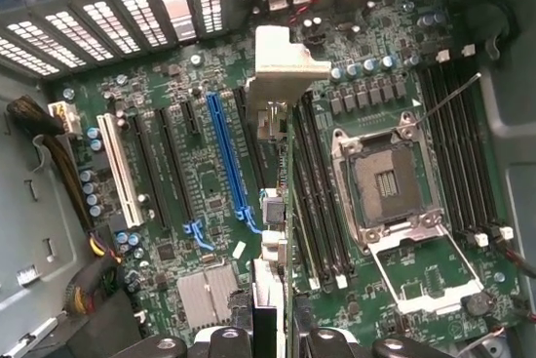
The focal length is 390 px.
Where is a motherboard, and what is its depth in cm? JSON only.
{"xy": [176, 169], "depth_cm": 28.7}
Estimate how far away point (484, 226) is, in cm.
29.8
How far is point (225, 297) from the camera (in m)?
0.300
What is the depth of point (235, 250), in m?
0.302
